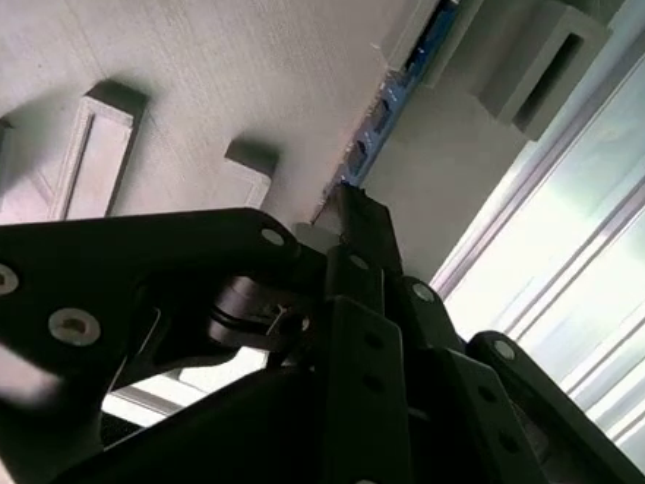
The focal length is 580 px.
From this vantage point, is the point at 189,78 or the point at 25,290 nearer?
the point at 25,290

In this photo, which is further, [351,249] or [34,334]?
[351,249]

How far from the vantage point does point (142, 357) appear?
0.332 feet

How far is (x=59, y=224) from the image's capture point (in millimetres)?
90

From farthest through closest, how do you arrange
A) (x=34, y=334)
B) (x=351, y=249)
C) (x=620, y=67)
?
(x=620, y=67), (x=351, y=249), (x=34, y=334)

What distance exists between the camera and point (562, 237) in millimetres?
222

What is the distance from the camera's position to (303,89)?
7.43 inches

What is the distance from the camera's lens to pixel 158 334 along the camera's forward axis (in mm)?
104

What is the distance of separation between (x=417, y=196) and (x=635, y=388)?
0.14 m

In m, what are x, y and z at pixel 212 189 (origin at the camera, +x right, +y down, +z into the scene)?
(-0.037, -0.018, 0.196)

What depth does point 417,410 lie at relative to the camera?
0.10 meters

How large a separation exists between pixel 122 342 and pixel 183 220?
0.04 meters

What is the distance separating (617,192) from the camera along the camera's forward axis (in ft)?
0.70

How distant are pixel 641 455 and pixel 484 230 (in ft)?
0.51

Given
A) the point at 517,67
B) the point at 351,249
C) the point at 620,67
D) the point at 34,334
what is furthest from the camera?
the point at 620,67

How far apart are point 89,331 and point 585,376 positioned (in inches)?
9.33

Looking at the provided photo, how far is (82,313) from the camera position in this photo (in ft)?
0.25

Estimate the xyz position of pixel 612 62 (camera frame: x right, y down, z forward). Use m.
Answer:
(0.094, -0.058, 0.190)

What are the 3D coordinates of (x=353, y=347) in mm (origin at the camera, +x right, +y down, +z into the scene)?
(5, 17, 92)

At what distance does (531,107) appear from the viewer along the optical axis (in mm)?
171

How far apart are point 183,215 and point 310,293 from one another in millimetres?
29

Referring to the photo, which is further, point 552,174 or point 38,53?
point 552,174

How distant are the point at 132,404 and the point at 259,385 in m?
0.20
